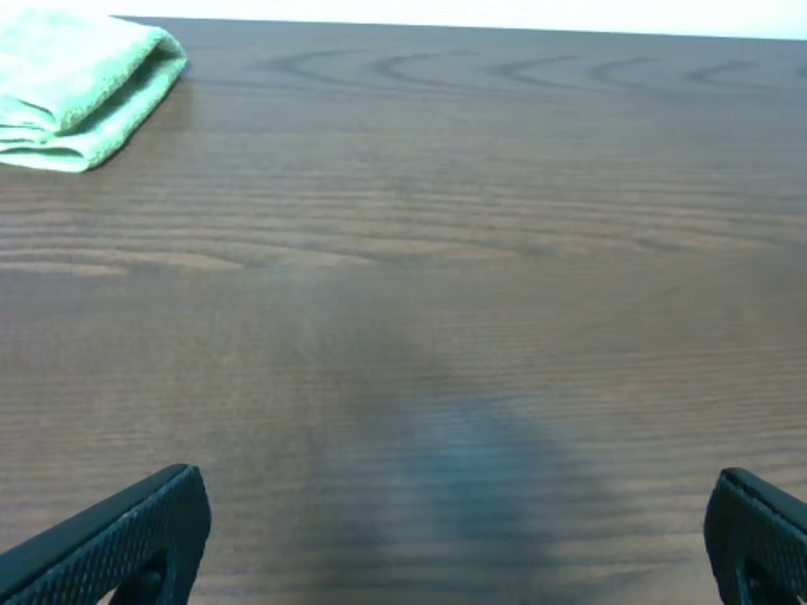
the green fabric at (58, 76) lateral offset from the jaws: left by 25.5 centimeters
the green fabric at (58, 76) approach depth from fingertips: 30.4 centimeters
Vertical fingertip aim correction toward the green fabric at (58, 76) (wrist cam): up
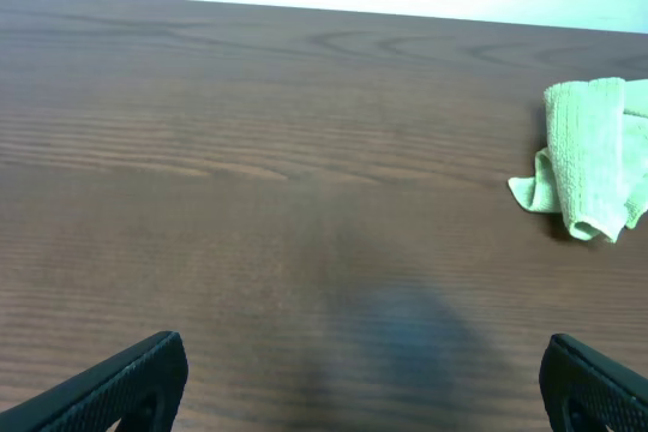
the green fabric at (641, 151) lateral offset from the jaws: right by 21.5 centimeters
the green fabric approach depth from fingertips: 21.7 centimeters
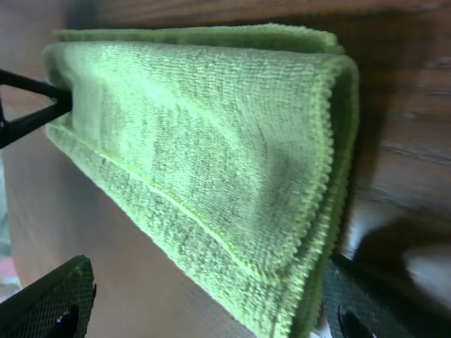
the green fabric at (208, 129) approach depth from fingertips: 5.5 centimeters
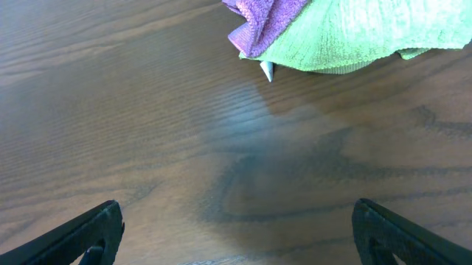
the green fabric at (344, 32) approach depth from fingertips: 10.2 centimeters
